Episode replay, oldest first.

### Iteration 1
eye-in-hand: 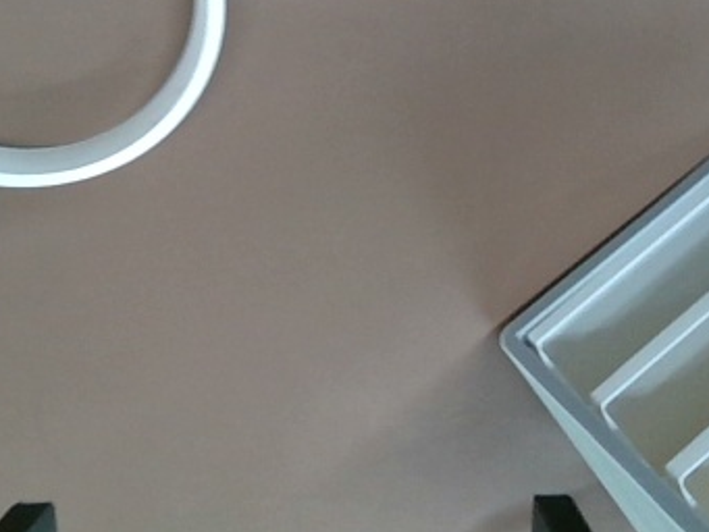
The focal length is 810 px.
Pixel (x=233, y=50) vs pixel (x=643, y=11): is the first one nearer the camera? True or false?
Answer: true
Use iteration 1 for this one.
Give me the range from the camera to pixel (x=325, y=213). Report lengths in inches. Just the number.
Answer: 18.2
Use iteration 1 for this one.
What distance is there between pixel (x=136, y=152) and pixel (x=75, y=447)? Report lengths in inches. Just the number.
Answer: 7.8

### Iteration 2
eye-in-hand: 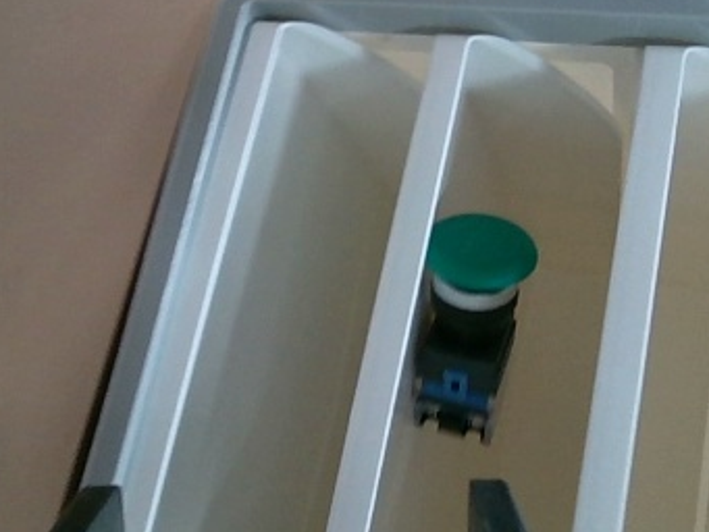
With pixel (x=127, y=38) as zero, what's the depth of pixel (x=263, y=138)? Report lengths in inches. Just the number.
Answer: 1.5
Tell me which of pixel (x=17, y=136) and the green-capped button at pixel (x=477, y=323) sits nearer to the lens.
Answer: pixel (x=17, y=136)
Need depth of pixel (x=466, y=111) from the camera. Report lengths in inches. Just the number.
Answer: 10.9
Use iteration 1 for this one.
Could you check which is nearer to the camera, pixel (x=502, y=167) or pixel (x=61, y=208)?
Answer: pixel (x=61, y=208)
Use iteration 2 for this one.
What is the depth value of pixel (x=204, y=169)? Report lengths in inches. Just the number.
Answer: 10.6

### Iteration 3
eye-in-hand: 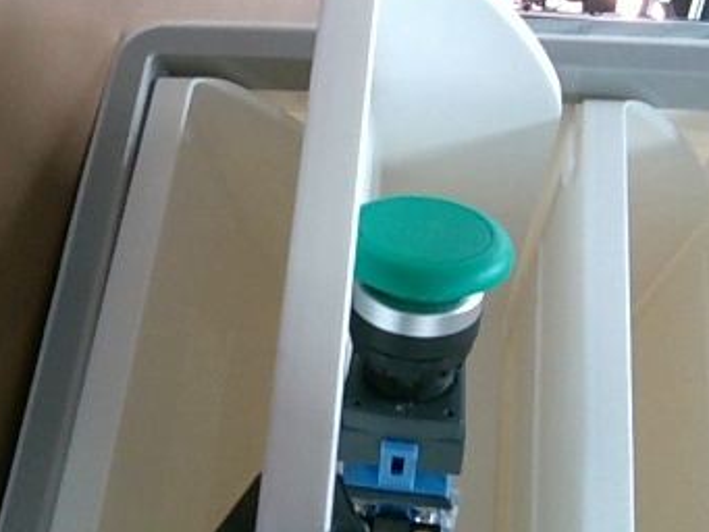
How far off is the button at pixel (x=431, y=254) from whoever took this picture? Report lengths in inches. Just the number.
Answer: 7.1
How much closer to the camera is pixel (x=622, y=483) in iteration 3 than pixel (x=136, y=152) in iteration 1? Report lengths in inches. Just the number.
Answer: 6.9
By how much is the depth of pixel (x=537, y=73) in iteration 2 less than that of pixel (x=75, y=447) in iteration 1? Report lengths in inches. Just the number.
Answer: 8.1

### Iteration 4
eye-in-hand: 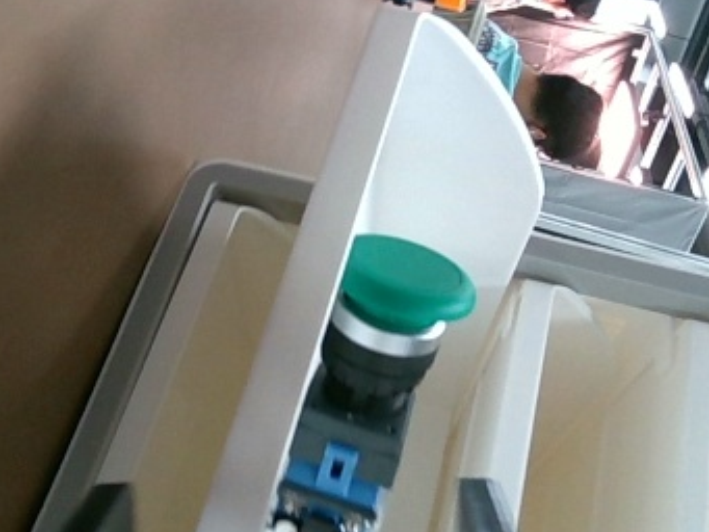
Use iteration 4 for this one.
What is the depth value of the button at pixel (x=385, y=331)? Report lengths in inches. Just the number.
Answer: 8.0
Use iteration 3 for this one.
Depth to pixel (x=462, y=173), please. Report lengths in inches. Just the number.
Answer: 10.3
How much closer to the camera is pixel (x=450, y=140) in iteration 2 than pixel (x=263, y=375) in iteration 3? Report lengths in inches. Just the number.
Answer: 2.9
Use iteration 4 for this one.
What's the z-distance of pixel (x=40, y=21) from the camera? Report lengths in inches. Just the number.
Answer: 7.7
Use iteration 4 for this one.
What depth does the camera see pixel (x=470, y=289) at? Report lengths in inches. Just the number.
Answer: 8.2
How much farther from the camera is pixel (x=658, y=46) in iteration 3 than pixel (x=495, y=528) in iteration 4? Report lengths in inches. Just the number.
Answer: 4.0
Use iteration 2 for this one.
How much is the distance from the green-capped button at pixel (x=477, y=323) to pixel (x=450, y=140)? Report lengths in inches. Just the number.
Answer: 2.4
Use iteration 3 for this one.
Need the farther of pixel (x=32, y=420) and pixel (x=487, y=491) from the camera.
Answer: pixel (x=487, y=491)
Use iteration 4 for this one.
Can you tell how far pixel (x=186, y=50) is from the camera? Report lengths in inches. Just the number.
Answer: 11.7
